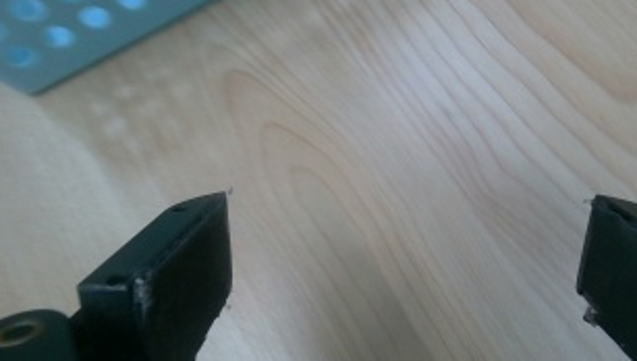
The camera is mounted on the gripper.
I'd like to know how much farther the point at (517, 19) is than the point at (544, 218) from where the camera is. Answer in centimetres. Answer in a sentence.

It's 3 cm deeper.

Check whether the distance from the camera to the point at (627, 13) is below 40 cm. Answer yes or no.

Yes

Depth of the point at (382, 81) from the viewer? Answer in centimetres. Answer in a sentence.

I'd estimate 18 cm.

